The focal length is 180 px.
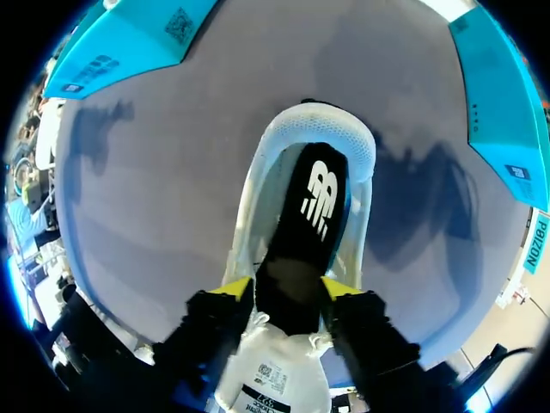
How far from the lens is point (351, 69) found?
14.1 centimetres

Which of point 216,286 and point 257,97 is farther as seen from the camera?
point 216,286

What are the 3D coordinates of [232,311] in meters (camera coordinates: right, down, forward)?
(-0.025, 0.046, 0.072)

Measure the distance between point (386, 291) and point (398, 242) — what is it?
7.8 centimetres

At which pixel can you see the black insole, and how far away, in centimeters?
[320,193], 13.7 centimeters

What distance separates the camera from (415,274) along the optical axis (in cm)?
20.4

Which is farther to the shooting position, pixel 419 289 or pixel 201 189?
pixel 419 289

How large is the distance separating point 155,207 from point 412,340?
1.782 feet

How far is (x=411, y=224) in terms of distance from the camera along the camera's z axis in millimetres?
184

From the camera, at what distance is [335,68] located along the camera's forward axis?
142 millimetres

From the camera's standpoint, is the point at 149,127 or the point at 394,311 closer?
the point at 149,127

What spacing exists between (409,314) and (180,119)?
44.8cm

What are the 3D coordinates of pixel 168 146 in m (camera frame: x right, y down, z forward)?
(-0.138, -0.075, 0.167)

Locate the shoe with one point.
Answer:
(321, 120)

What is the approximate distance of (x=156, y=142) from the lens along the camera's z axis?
6.49 inches

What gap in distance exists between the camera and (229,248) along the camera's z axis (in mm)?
195

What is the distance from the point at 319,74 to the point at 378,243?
20.0cm

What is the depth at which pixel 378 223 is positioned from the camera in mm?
185

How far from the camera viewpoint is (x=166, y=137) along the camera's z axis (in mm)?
164
